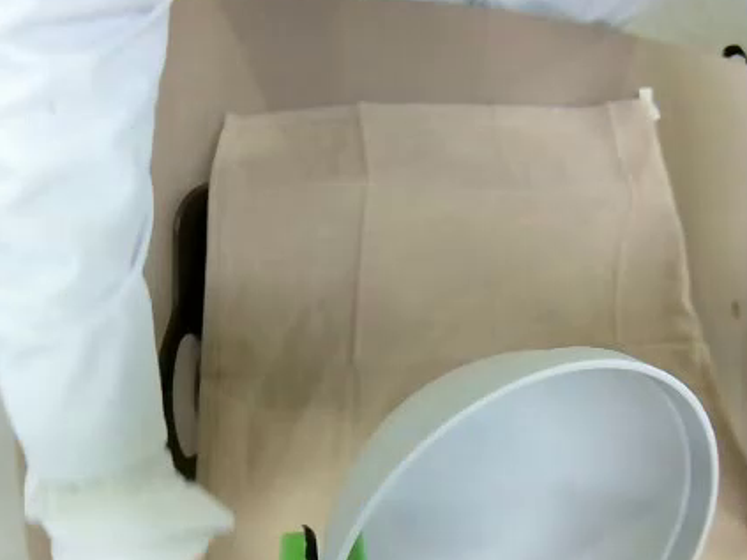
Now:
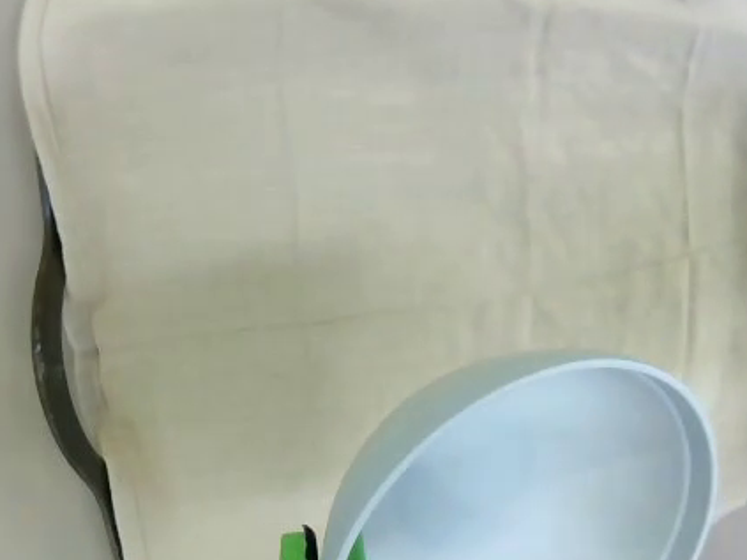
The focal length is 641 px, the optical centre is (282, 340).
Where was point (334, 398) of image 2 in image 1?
[305, 442]
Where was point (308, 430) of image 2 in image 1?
[287, 462]
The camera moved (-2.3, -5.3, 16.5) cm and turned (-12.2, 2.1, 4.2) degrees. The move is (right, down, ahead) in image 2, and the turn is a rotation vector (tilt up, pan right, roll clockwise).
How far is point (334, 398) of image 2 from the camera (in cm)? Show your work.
Same point in image 1: (305, 442)
Lens distortion: small
With the camera's turn undone = (305, 442) rotated by (12.2, -2.1, -4.2) degrees = (284, 304)
Disparity in y = 304 - 398 = -94 px
Pixels from centre = 304 - 340 = -36 px
Depth = (focal length * move down - pixels from centre * move ahead) / disparity = (641 * (-5.3) - (-36) * 16.5) / (-94) = (-3397.3 - (-594)) / (-94) = -2803.3 / (-94) = 29.8 cm
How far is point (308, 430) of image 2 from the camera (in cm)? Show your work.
Same point in image 1: (287, 462)
Lens distortion: small
With the camera's turn undone = (287, 462) rotated by (12.2, -2.1, -4.2) degrees = (267, 324)
Disparity in y = 324 - 430 = -106 px
Pixels from centre = 324 - 340 = -16 px
Depth = (focal length * move down - pixels from centre * move ahead) / disparity = (641 * (-5.3) - (-16) * 16.5) / (-106) = (-3397.3 - (-264)) / (-106) = -3133.3 / (-106) = 29.6 cm
